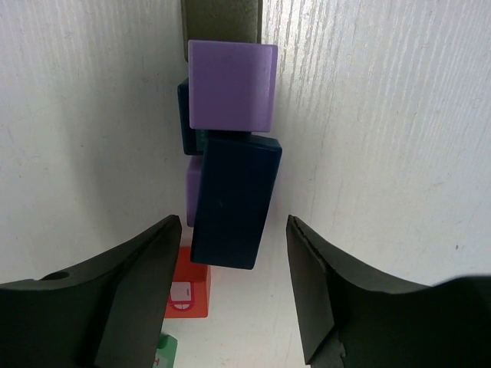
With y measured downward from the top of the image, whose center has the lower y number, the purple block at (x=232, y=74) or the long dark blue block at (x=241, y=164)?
The purple block.
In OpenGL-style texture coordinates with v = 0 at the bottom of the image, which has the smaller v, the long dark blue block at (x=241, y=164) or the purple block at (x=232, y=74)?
The long dark blue block.
